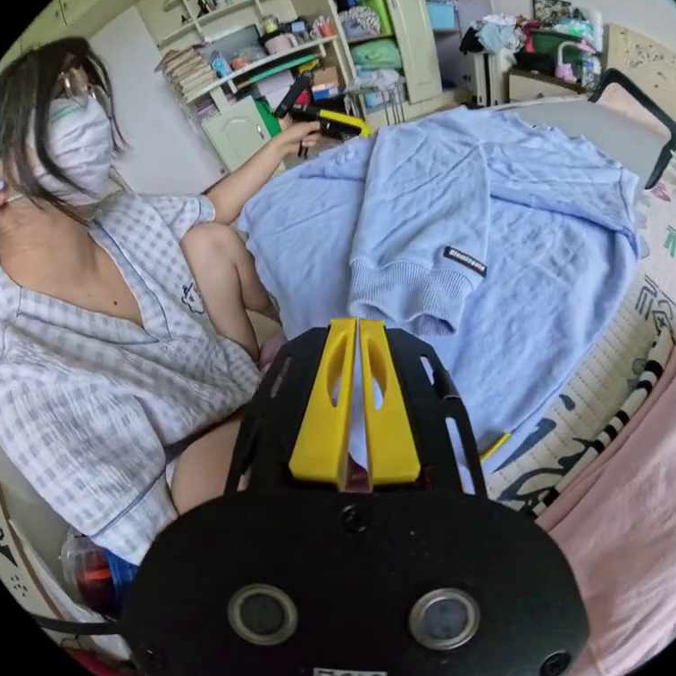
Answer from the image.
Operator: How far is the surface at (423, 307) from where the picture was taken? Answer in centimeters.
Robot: It's about 22 cm away.
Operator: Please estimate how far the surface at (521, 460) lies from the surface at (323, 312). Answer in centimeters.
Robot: approx 26 cm
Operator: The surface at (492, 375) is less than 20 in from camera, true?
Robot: yep
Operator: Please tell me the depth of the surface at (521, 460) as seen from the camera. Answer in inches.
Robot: It's roughly 7 in from the lens.
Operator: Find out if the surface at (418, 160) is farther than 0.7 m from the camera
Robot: nope
